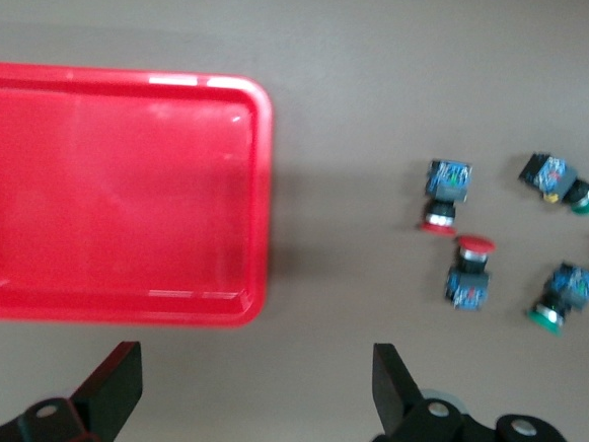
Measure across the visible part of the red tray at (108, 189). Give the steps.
Physical size ≈ 26.3 cm
Edges: (105, 322), (115, 70)
Size in the image = √((115 - 105)² + (322 - 70)²) = 252 px
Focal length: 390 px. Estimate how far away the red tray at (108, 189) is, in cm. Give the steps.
Depth = focal length × physical size / size in the image = 390 × 26.3 / 252 = 40.7 cm
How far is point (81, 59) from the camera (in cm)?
39.5
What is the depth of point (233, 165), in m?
0.42
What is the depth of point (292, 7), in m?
0.39
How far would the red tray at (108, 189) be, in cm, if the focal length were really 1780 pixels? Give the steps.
Depth = focal length × physical size / size in the image = 1780 × 26.3 / 252 = 185.8 cm
